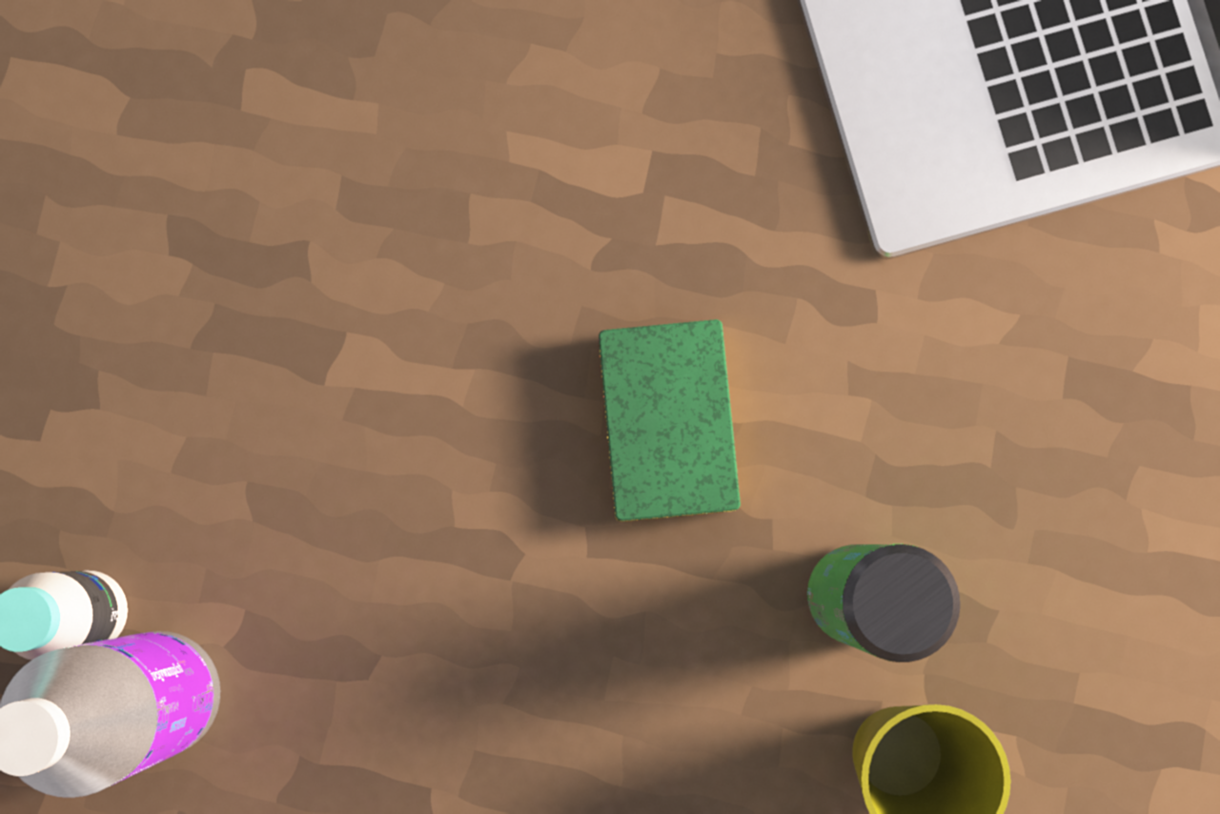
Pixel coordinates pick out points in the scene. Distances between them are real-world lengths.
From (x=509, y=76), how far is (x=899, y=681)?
389 mm

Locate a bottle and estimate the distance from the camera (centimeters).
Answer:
[60,612], 74.8 centimeters

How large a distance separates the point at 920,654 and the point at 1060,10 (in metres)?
0.374

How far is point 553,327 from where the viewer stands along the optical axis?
33.17 inches

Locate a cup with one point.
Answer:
(930, 763)

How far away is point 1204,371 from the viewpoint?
0.840 metres

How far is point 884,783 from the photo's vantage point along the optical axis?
817mm

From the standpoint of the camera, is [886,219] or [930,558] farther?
[886,219]

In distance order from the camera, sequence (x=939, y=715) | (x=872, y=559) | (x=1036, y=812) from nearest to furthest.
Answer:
(x=872, y=559) < (x=939, y=715) < (x=1036, y=812)

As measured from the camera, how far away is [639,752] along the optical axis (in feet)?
2.698

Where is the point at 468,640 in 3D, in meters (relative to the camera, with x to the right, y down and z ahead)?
(-0.075, 0.124, 0.828)

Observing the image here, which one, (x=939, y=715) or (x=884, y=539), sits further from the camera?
(x=884, y=539)

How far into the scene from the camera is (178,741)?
2.504ft

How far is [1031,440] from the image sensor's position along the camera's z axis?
83.7 centimetres

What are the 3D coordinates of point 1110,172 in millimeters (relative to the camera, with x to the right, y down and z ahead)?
(270, -127, 838)

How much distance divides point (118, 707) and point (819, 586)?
33.8cm

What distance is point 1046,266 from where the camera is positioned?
2.773ft

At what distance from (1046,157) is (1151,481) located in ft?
0.601

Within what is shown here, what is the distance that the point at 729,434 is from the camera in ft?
2.656
